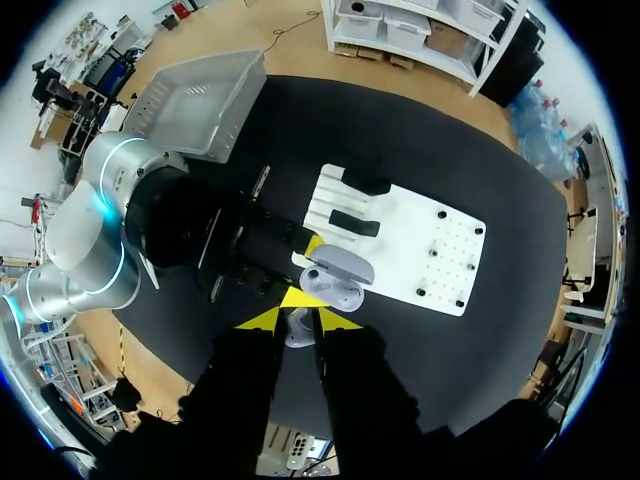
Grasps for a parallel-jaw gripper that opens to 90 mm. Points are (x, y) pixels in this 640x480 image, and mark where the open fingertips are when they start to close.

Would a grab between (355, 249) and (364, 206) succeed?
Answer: Yes

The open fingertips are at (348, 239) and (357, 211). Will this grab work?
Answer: Yes

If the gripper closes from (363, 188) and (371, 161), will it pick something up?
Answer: No

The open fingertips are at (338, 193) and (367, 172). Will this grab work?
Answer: Yes

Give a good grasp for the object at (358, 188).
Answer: [[359, 201], [367, 173]]

